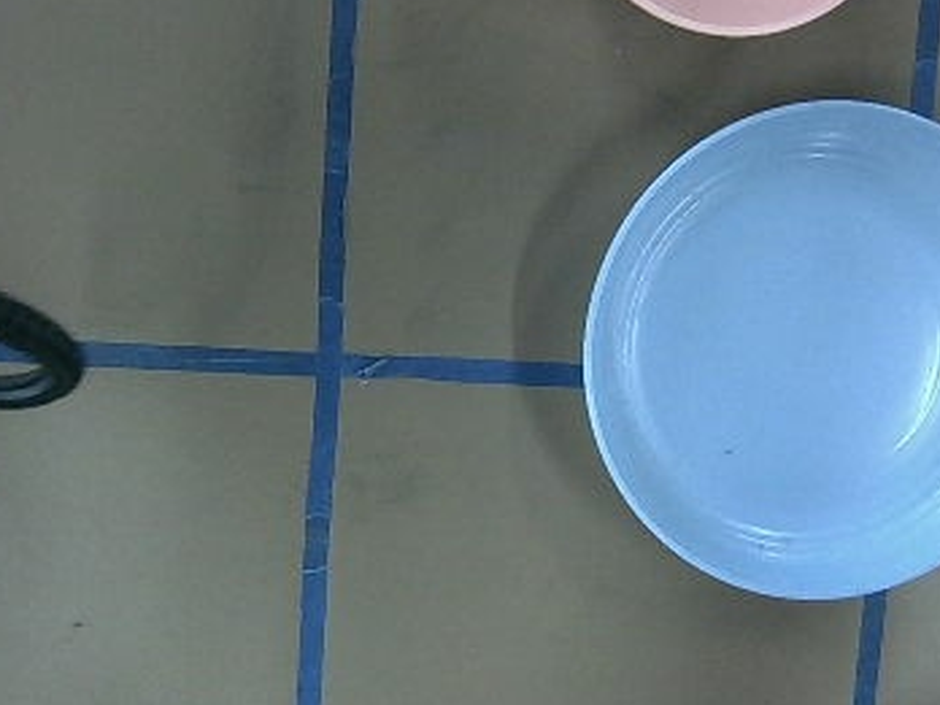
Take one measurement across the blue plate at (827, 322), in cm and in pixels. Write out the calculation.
True size: about 20.3 cm
Edges: (825, 101), (825, 598)
Apparent size = 598 - 101 = 497 px
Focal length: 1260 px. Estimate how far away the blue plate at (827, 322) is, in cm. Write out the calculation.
Distance = focal length * true size / apparent size = 1260 * 20.3 / 497 = 51.5 cm
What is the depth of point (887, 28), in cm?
51.6
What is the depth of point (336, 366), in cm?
50.7
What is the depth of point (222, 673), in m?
0.514
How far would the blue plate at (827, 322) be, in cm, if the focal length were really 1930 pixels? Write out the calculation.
Distance = focal length * true size / apparent size = 1930 * 20.3 / 497 = 78.8 cm
